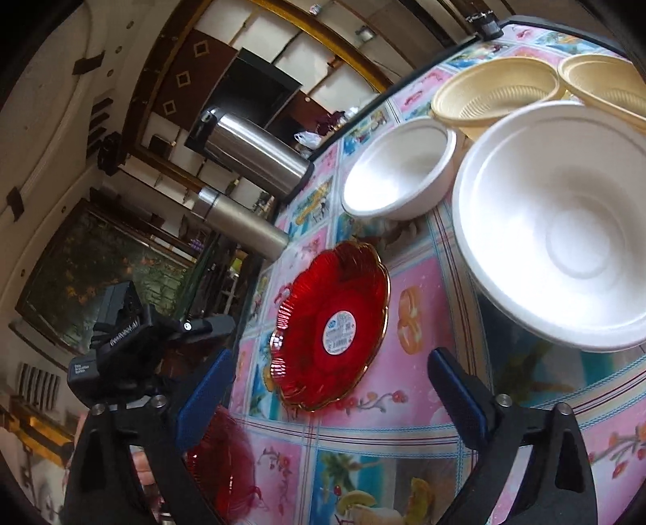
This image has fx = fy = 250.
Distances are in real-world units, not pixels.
Prompt: Can you measure the spot at 127,354 to the spot at 356,481?
Response: 19.1 centimetres

Prompt: Can you measure the spot at 370,185 to the spot at 462,245?
Response: 16.6 centimetres

Prompt: Can you measure the spot at 167,256 to the spot at 259,419?
Response: 351.1 centimetres

Prompt: Judge whether the spot at 127,354 lies more than 6 centimetres away from the camera.
Response: Yes

Prompt: Check whether the distance from the camera to the spot at 259,419 is below 20 centimetres.
Response: No

